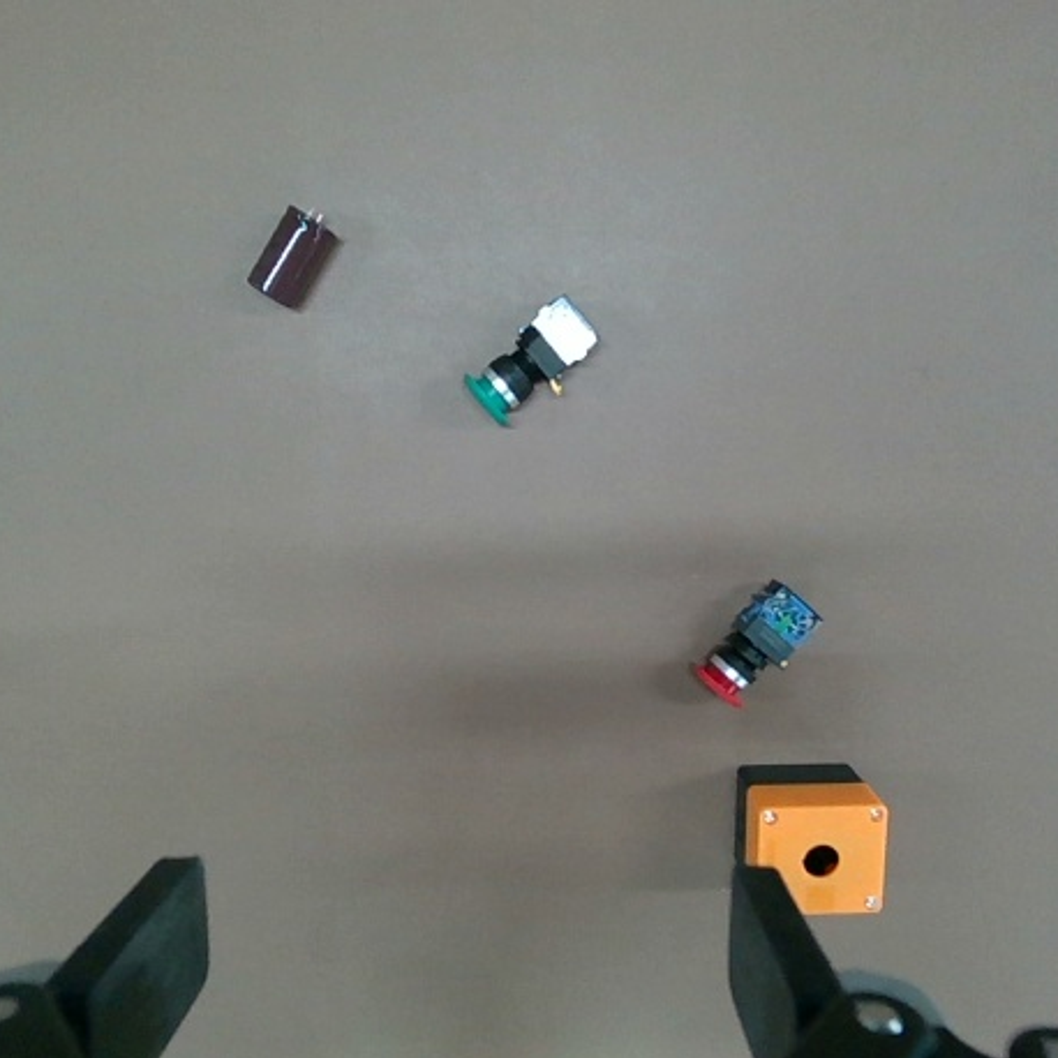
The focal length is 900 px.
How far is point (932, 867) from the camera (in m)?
0.605
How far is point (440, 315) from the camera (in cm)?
53.9
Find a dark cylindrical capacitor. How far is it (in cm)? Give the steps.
Pixel: (289, 264)
Edge pixels: (270, 298), (318, 216)
Apparent size = sqrt((318 - 270)**2 + (298 - 216)**2) = 95 px
True size ~ 5.4 cm
Depth = focal length * true size / apparent size = 900 * 5.4 / 95 = 51.2 cm
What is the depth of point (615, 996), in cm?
62.4
